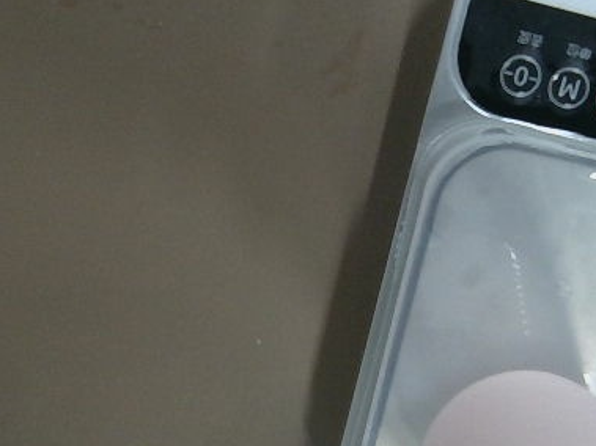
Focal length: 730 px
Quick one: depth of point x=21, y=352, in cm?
25.2 cm

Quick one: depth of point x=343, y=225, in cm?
23.7 cm

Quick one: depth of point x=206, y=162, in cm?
23.4 cm

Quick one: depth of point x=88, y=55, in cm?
22.7 cm

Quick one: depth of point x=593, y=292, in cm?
20.1 cm

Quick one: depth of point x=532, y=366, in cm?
20.7 cm

